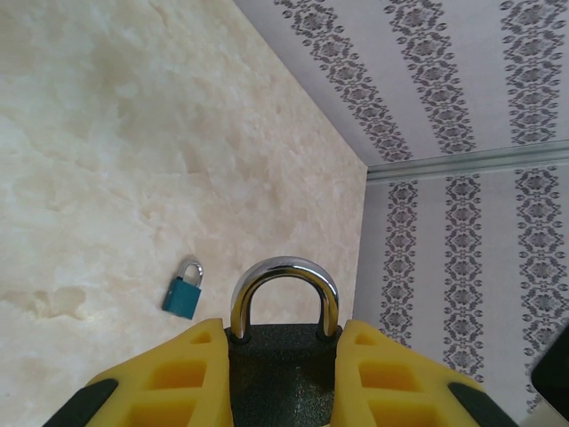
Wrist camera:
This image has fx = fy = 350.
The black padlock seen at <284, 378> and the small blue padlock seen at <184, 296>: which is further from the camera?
small blue padlock
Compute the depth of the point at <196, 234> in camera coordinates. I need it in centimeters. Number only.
40.8
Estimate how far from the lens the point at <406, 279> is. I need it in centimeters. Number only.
77.9
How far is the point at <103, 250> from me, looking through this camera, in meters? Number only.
0.316
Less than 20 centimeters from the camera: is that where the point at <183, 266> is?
Nope
